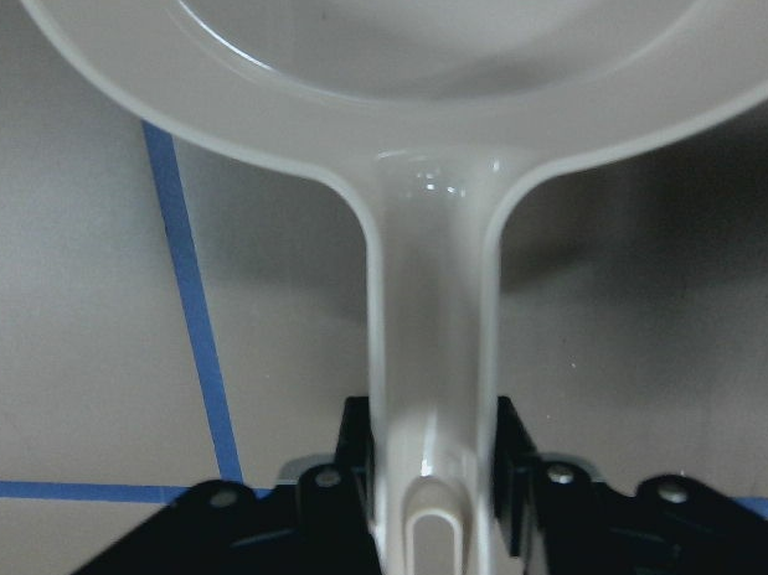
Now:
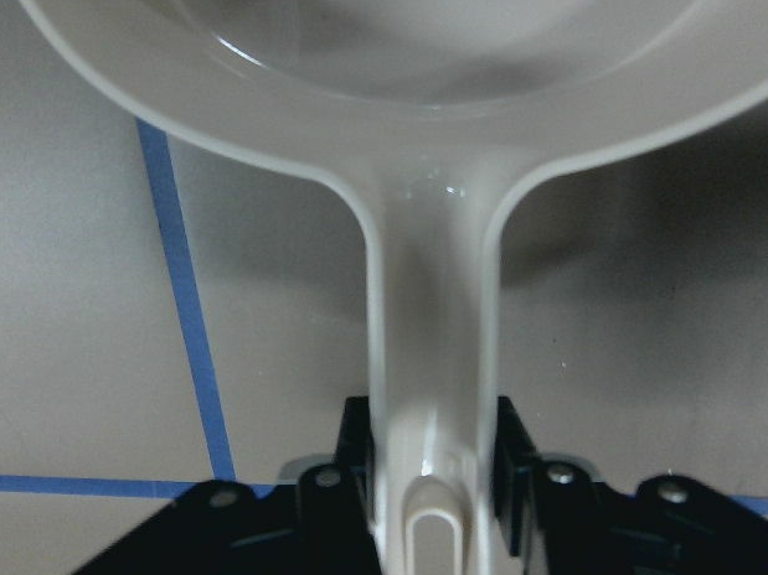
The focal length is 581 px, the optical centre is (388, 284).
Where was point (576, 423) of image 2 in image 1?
[585, 425]
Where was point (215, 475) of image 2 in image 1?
[221, 478]
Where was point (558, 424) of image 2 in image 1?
[568, 426]
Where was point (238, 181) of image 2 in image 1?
[244, 184]
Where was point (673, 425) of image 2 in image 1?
[683, 427]
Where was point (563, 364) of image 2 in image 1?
[572, 366]
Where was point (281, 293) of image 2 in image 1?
[287, 295]
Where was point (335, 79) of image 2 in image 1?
[341, 81]
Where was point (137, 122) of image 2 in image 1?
[143, 124]
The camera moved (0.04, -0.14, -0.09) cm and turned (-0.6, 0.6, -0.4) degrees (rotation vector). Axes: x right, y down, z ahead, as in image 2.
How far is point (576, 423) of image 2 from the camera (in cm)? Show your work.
Match in image 1: (585, 425)
Lens distortion: small
Corrected for the turn = (585, 425) rotated by (0.6, -0.6, 0.4) degrees = (577, 419)
Parallax in y = 419 − 423 = -4 px, too small to triangulate
Depth ≈ 22.1 cm
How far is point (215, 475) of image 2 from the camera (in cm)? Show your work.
Match in image 1: (221, 478)
Lens distortion: small
Corrected for the turn = (221, 478) rotated by (0.6, -0.6, 0.4) degrees = (214, 471)
Parallax in y = 471 − 475 = -4 px, too small to triangulate
Depth ≈ 24.9 cm
